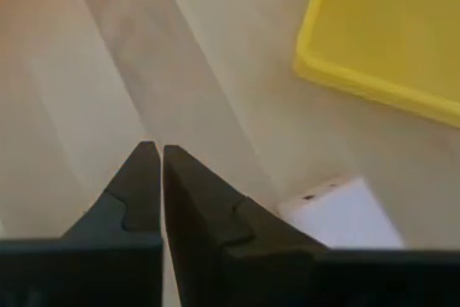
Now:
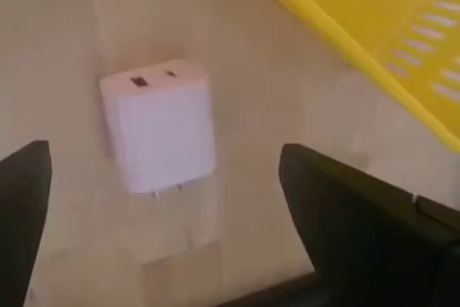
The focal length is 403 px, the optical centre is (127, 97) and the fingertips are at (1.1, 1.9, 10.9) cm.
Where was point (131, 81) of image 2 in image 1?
[302, 198]
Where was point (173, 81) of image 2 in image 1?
[335, 187]
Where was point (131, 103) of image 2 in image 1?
[308, 212]
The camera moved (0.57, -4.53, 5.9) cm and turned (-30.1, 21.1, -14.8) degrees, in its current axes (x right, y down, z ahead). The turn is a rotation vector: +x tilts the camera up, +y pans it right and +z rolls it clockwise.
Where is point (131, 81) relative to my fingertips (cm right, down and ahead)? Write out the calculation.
Same point in image 1: (302, 198)
Lens distortion: small
With the camera's turn undone = (302, 198) rotated by (30.1, -21.1, 14.8) degrees = (140, 2)
Parallax in y = 2 - 81 = -79 px
Pixels from centre = 2 - 97 = -95 px
Depth = (focal length × move down - pixels from centre × move ahead) / parallax = (403 × (-4.53) - (-95) × 5.9) / (-79) = (-1825.59 - (-560.5)) / (-79) = -1265.09 / (-79) = 16.0 cm
Right of the camera = (x - centre x) × depth / focal length = (131 - 127) × 16.0 / 403 = 0.2 cm
Down from the camera = (y - centre y) × depth / focal length = (81 - 97) × 16.0 / 403 = -0.6 cm
Offset = (right, down, depth) - fingertips = (0.2, -0.6, 16.0) - (1.1, 1.9, 10.9) = (-0.9, -2.5, 5.1) cm
Between the fingers? no
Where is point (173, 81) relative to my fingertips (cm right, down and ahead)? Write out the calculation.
Same point in image 1: (335, 187)
Lens distortion: small
With the camera's turn undone = (335, 187) rotated by (30.1, -21.1, 14.8) degrees = (170, -1)
Parallax in y = -1 - 81 = -82 px
Pixels from centre = -1 - 97 = -98 px
Depth = (focal length × move down - pixels from centre × move ahead) / parallax = (403 × (-4.53) - (-98) × 5.9) / (-82) = (-1825.59 - (-578.2)) / (-82) = -1247.39 / (-82) = 15.2 cm
Right of the camera = (x - centre x) × depth / focal length = (173 - 127) × 15.2 / 403 = 1.7 cm
Down from the camera = (y - centre y) × depth / focal length = (81 - 97) × 15.2 / 403 = -0.6 cm
Offset = (right, down, depth) - fingertips = (1.7, -0.6, 15.2) - (1.1, 1.9, 10.9) = (0.6, -2.5, 4.3) cm
Between the fingers? no
